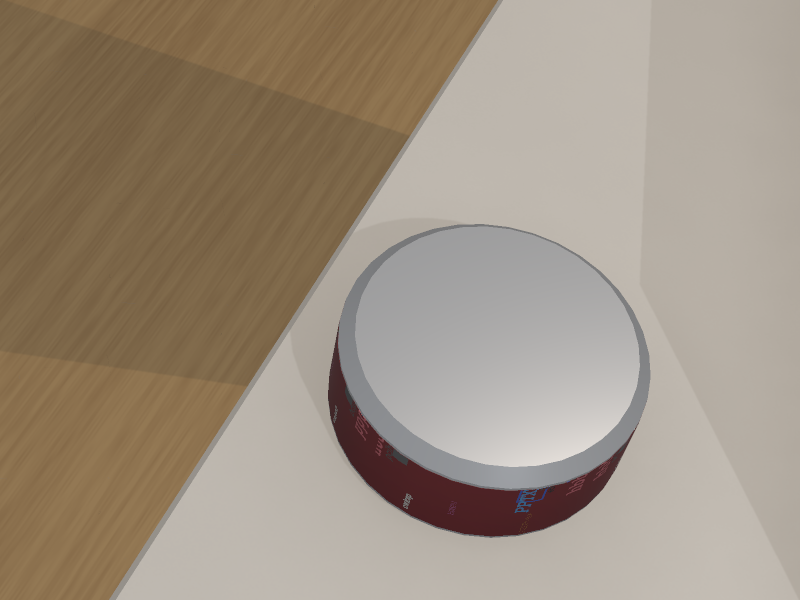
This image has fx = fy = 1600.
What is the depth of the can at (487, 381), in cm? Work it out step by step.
True size ≈ 8.3 cm
Endpoints: (335, 343), (639, 419)
Size in the image = √((639 − 335)² + (419 − 343)²) = 313 px
Depth = focal length × true size / size in the image = 1600 × 8.3 / 313 = 42.4 cm
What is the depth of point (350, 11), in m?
1.706
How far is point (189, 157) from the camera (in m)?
1.559
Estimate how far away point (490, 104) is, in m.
0.523
